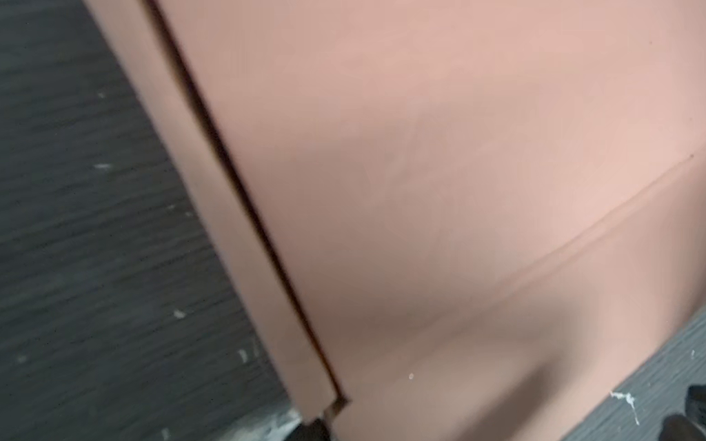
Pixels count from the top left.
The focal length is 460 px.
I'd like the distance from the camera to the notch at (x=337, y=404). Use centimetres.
9.1 cm.
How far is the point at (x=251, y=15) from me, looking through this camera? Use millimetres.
75 mm.
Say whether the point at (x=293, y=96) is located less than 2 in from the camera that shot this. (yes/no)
No.
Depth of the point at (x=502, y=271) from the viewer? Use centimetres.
9.5 cm.
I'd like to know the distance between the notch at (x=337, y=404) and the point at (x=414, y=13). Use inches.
2.7 in.
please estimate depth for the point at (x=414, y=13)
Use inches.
3.2 in.
